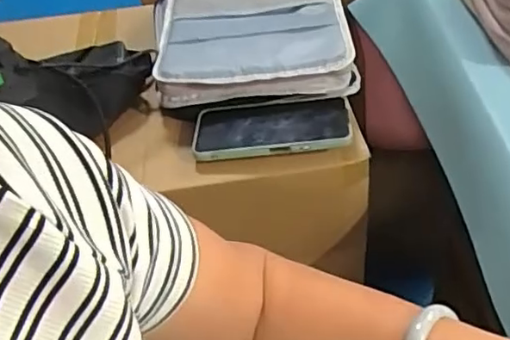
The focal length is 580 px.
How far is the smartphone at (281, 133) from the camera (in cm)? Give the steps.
Opposite edges: (192, 138), (349, 121)
Physical span across the line of sight ≈ 16.4 cm
Span in pixels = √((349 - 192)² + (138 - 121)²) = 158 px
Distance from the camera = focal length · physical span / span in pixels = 580 · 16.4 / 158 = 60.2 cm
